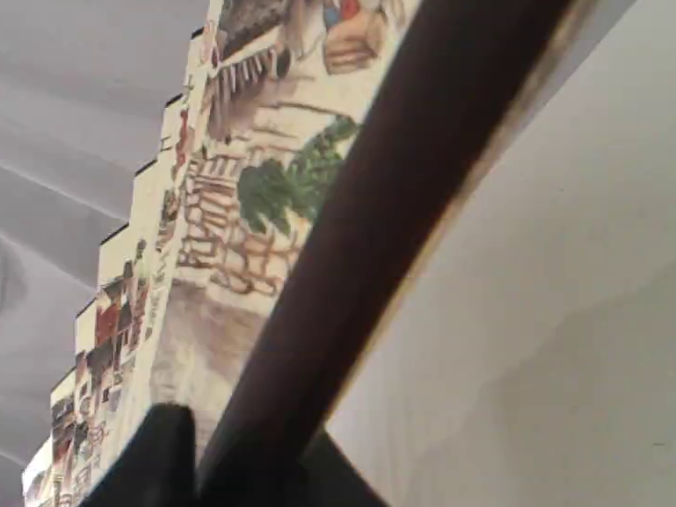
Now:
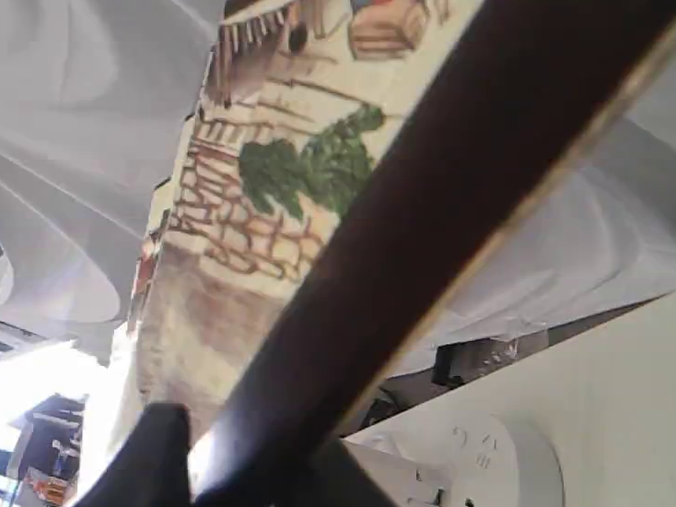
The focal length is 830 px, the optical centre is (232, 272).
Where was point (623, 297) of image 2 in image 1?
hidden
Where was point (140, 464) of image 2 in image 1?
on the gripper
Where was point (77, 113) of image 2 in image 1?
out of view
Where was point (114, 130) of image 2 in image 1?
out of view
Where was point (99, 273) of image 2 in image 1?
out of view
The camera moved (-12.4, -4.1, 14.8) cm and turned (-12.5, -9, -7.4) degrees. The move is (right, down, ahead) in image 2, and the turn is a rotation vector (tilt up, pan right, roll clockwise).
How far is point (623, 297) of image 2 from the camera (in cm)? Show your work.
Match in image 1: hidden, so can't triangulate
Depth by eye ≈ 188.4 cm
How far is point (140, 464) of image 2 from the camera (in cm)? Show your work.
Match in image 1: it moves with the camera, so can't triangulate
Depth by eye ≈ 9.6 cm
